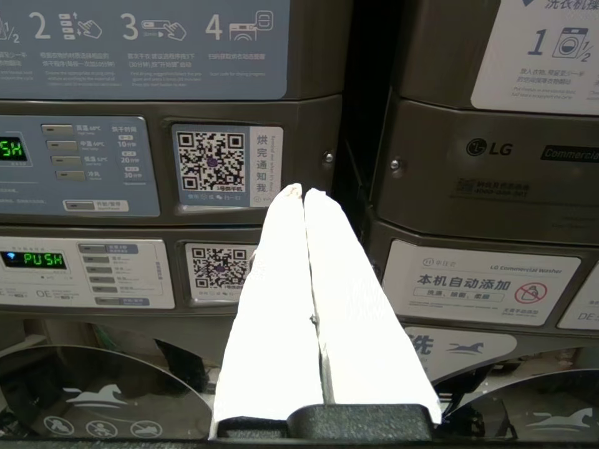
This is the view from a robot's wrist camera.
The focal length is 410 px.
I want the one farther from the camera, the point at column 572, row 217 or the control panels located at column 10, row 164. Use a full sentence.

Of the pair the point at column 572, row 217 and the control panels located at column 10, row 164, the one farther out is the point at column 572, row 217.

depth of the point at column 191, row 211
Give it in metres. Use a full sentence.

From the viewpoint of this photo, the point at column 191, row 211 is 0.409 m away.

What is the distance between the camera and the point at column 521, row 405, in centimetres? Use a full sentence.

The camera is separated from the point at column 521, row 405 by 64.0 cm.

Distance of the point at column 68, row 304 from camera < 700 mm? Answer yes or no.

yes

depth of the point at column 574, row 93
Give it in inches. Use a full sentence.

From the viewpoint of this photo, the point at column 574, row 93 is 13.7 in away.

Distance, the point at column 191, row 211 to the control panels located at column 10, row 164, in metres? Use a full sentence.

The actual distance between the point at column 191, row 211 and the control panels located at column 10, row 164 is close to 0.174 m.

